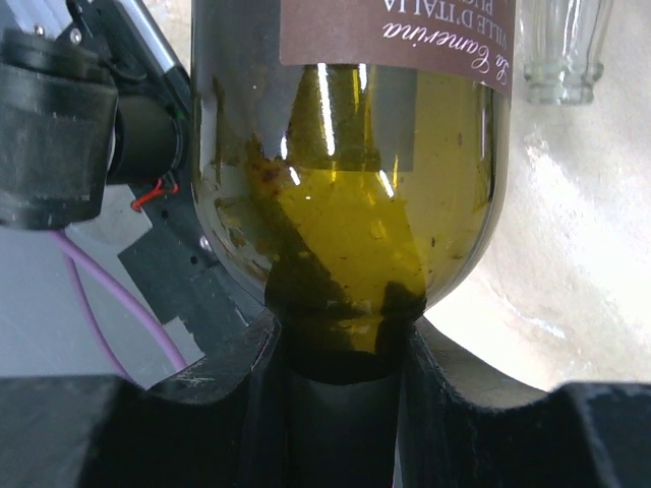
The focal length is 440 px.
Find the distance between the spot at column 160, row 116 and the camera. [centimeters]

29.1 centimeters

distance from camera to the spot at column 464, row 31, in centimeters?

8.3 centimeters

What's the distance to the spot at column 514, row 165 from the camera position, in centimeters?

26.4 centimeters

